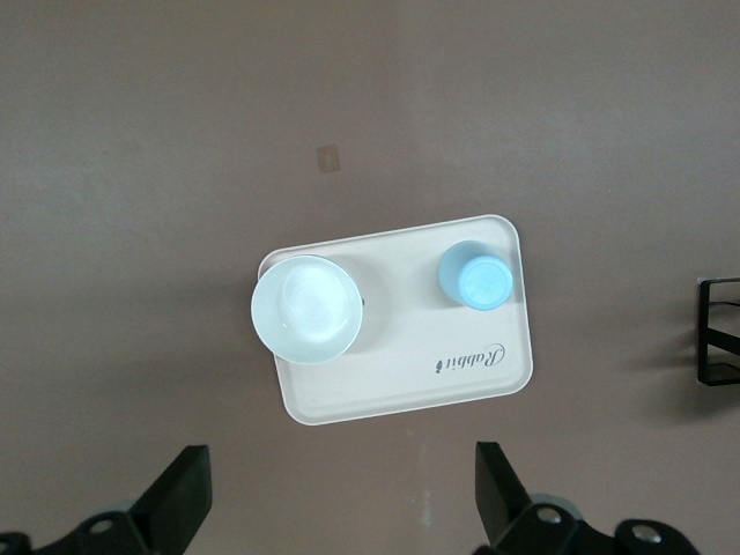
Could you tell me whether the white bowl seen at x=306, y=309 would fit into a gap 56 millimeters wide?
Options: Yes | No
No

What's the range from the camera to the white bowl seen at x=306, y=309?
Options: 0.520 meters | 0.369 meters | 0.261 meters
0.520 meters

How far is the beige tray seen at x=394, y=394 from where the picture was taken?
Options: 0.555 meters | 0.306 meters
0.555 meters

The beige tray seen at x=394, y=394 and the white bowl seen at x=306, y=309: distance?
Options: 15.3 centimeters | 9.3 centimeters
15.3 centimeters

